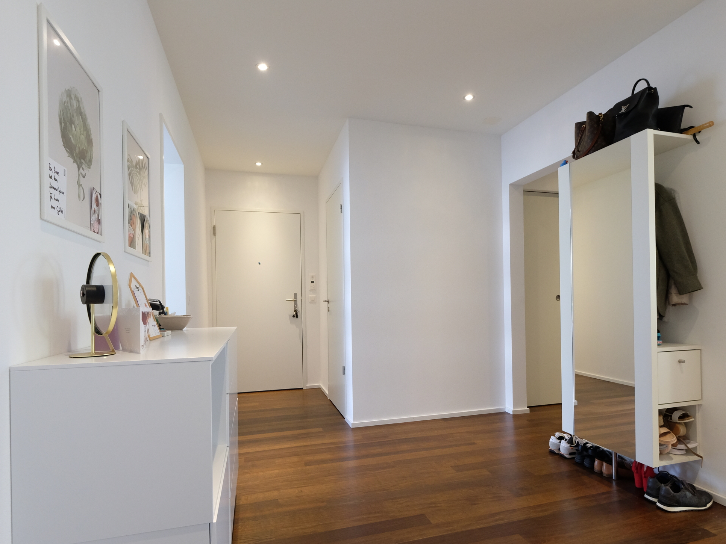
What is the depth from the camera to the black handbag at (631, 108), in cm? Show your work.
Edges: (646, 79), (612, 142)
Physical size across the line of sight ≈ 37.4 cm
Size in pixels = √((646 - 612)² + (142 - 79)²) = 72 px
Focal length ≈ 400 px
Distance = focal length × physical size / size in pixels = 400 × 37.4 / 72 = 207.8 cm
